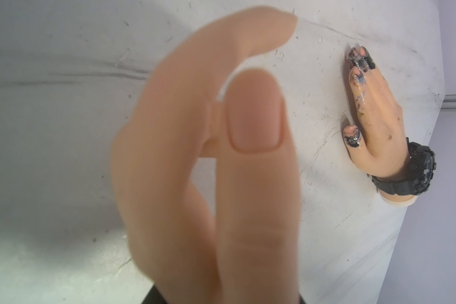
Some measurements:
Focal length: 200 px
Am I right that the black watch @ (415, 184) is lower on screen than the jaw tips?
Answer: no
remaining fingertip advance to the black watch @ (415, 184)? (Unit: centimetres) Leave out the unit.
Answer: 14.5
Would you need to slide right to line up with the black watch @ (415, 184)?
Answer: yes
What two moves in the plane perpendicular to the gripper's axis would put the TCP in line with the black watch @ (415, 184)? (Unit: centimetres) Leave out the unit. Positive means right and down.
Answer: (23.9, 5.2)
